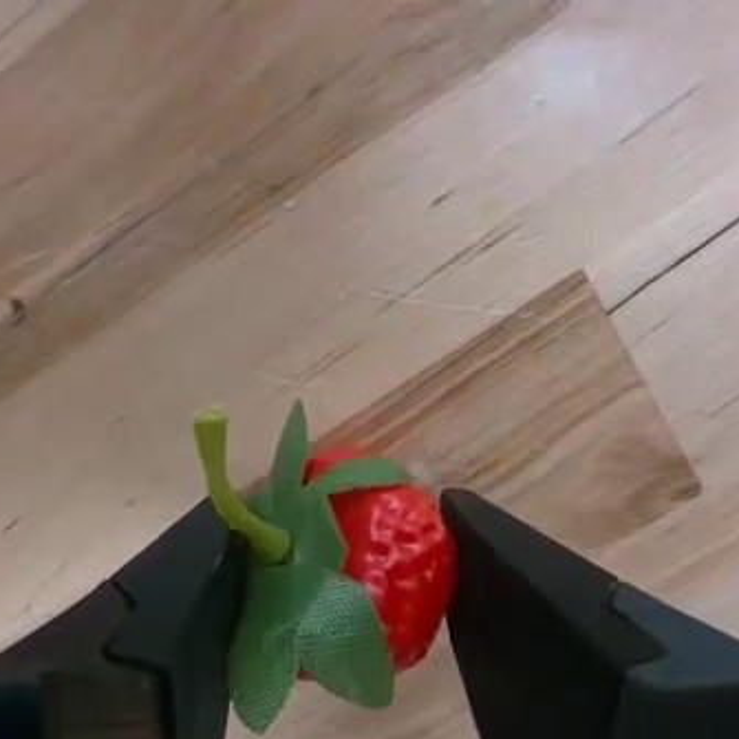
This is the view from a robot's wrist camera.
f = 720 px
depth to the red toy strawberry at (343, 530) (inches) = 3
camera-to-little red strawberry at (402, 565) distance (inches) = 3
